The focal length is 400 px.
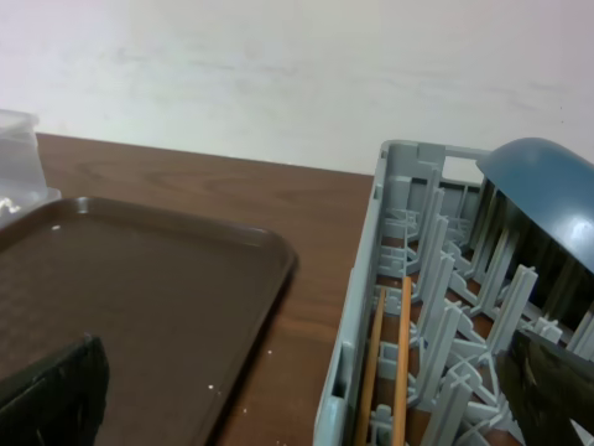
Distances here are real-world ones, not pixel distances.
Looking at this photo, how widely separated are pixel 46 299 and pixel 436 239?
33.5 cm

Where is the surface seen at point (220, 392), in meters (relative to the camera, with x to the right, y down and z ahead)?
(-0.052, 0.115, 0.274)

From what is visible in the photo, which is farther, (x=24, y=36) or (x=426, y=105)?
(x=24, y=36)

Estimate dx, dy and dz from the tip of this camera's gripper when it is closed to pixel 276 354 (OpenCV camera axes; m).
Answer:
(-0.016, 0.067, 0.215)

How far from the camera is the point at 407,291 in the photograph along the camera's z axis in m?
0.349

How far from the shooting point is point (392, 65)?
1.720ft

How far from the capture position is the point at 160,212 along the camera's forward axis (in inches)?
18.07

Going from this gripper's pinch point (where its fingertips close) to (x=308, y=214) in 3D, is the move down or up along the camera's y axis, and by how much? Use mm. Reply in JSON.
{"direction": "up", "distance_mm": 44}

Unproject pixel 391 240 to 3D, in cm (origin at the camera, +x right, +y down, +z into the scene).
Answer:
(10.4, 2.0, 44.1)

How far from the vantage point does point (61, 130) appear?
0.689 m

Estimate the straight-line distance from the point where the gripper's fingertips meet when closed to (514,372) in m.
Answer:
0.048

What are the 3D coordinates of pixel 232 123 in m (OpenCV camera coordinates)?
(-0.099, -0.152, 0.614)

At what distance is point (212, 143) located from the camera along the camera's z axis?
0.637 metres

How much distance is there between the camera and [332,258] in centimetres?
42.2

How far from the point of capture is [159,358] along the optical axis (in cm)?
29.9

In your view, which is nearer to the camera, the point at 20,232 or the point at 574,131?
the point at 20,232

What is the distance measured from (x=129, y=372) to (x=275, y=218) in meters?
0.246

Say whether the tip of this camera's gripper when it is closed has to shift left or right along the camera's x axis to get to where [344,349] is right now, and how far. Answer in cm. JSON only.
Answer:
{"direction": "right", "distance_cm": 2.3}

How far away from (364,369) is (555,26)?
460mm

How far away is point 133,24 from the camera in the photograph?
1.879 ft

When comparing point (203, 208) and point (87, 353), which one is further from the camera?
point (203, 208)

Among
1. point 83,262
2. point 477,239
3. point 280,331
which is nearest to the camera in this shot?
point 280,331

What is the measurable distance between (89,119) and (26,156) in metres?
0.254

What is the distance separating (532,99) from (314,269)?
364 mm

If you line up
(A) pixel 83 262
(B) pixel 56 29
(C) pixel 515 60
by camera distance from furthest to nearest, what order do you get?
(B) pixel 56 29, (C) pixel 515 60, (A) pixel 83 262

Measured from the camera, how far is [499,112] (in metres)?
0.523
